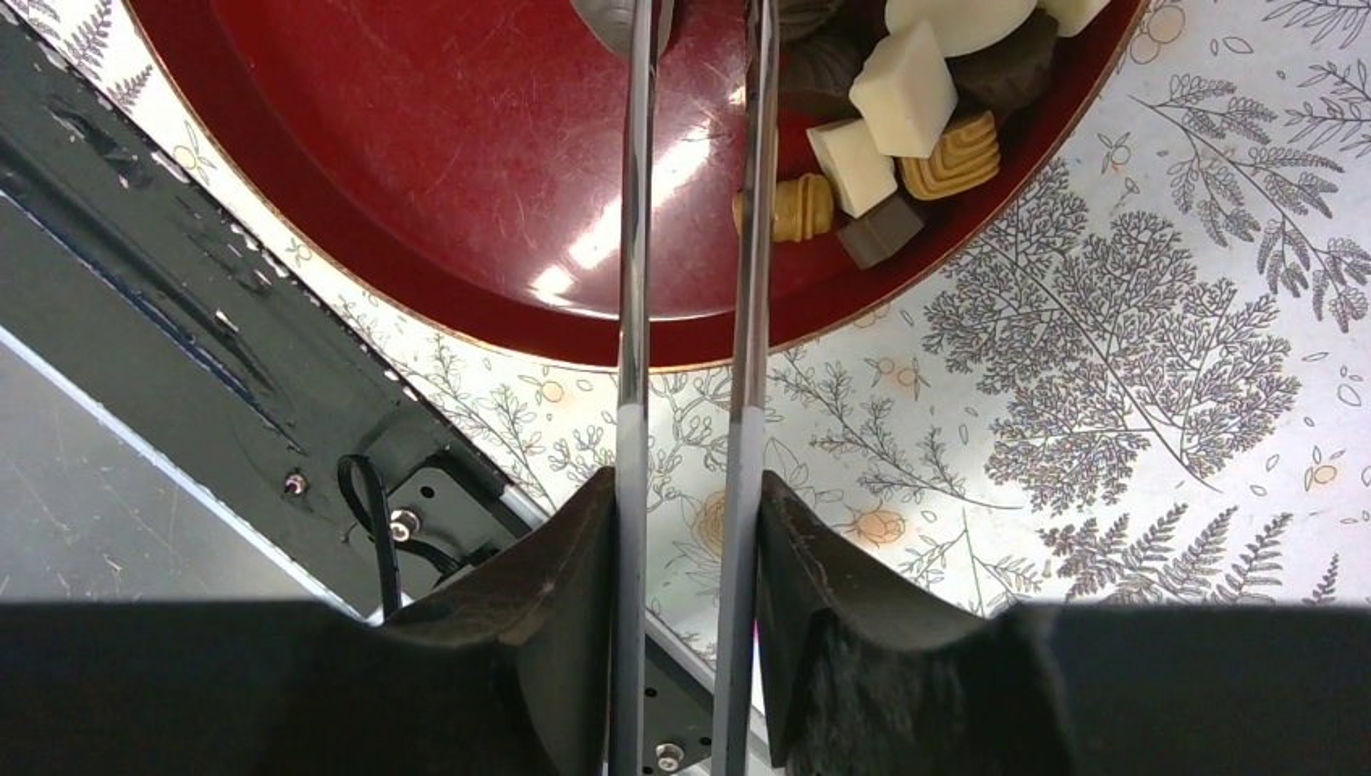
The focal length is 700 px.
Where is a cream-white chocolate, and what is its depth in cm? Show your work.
Location: (859, 168)
Opposite edges: (837, 123), (876, 203)
Size in pixels = √((876 − 837)² + (203 − 123)²) = 89 px
Actual size ≈ 2.6 cm
Distance from the camera = focal length × actual size ÷ size in pixels = 700 × 2.6 ÷ 89 = 20.4 cm
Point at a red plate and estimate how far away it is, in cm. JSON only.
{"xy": [416, 117], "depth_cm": 23.7}
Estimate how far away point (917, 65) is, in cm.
18.6
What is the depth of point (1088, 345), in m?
0.24
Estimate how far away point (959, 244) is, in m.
0.21
